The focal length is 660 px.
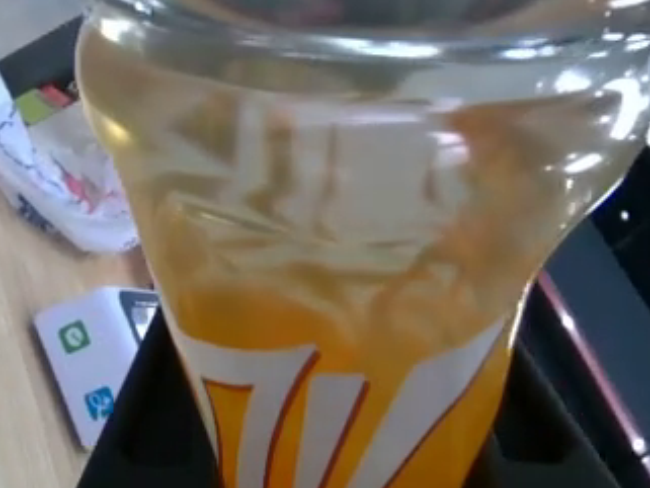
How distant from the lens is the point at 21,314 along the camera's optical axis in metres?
0.404

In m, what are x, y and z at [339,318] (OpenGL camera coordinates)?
(0.001, -0.008, -0.071)

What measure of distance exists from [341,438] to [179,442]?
22 millimetres

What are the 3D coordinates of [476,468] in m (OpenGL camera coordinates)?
(0.018, -0.027, -0.081)

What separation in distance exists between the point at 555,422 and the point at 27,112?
1.819ft

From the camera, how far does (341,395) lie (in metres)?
0.074

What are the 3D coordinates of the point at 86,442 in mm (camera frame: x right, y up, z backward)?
(-145, -120, -386)

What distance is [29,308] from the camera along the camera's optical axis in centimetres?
41.6

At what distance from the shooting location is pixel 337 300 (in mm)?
71

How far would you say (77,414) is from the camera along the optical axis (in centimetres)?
38.9

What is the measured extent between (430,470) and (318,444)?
0.014 m

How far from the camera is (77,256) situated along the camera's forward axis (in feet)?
1.765

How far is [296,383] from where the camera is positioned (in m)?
0.073

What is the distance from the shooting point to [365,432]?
0.075 meters

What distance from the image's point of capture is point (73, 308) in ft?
1.332
